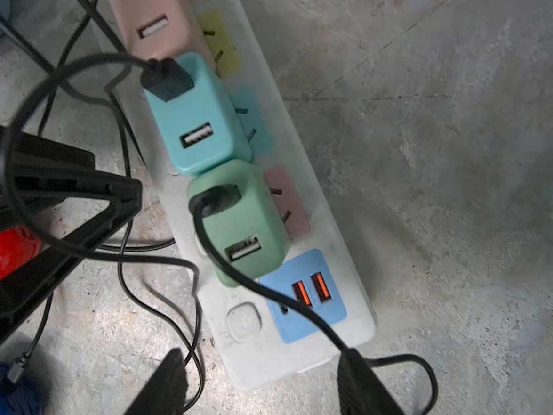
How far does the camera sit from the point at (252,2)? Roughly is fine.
about 19 cm
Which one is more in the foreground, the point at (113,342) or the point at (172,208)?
the point at (172,208)
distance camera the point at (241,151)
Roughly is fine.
about 12 cm
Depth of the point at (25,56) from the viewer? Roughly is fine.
about 19 cm
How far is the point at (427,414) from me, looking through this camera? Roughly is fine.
about 19 cm
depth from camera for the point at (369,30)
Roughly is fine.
about 19 cm
